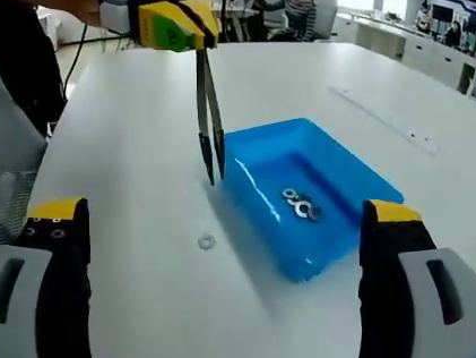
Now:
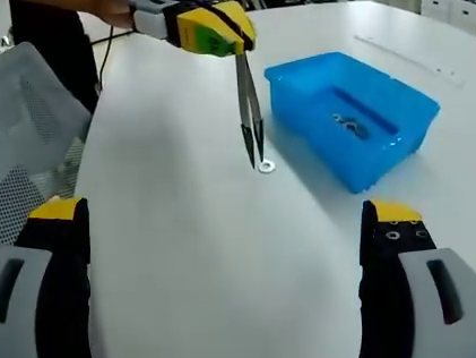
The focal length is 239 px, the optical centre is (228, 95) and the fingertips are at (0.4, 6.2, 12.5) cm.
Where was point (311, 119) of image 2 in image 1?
[261, 196]
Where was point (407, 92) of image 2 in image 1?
[371, 177]
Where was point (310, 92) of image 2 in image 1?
[268, 157]
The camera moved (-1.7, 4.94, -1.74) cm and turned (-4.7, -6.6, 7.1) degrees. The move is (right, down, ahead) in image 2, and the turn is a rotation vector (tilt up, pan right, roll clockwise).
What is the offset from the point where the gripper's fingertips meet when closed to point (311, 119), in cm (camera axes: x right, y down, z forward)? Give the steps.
In image 1: (261, 196)
Lens distortion: too large to triangulate
Depth ≈ 20.8 cm
Right of the camera ≈ 7.6 cm
Down from the camera ≈ 2.1 cm
From the fingertips = (right, down, depth) - fingertips = (7.6, 2.1, 20.8) - (0.4, 6.2, 12.5) = (7.2, -4.1, 8.3) cm
Would the fingertips close on that exact spot? no
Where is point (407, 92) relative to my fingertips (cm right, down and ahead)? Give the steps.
In image 1: (371, 177)
Lens distortion: too large to triangulate
Depth ≈ 20.1 cm
Right of the camera ≈ 19.0 cm
Down from the camera ≈ -0.4 cm
From the fingertips = (right, down, depth) - fingertips = (19.0, -0.4, 20.1) - (0.4, 6.2, 12.5) = (18.6, -6.6, 7.6) cm
Would the fingertips close on that exact spot? no
